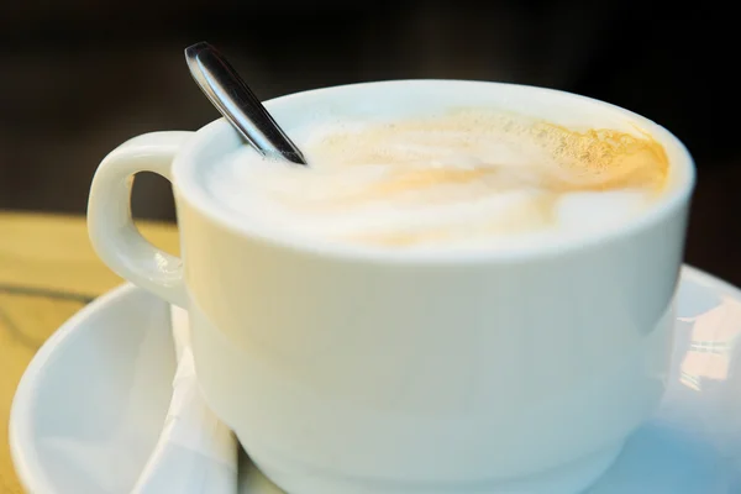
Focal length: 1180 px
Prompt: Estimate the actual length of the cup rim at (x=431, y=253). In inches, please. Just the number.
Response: 3.3

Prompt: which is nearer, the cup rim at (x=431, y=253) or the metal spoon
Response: cup rim

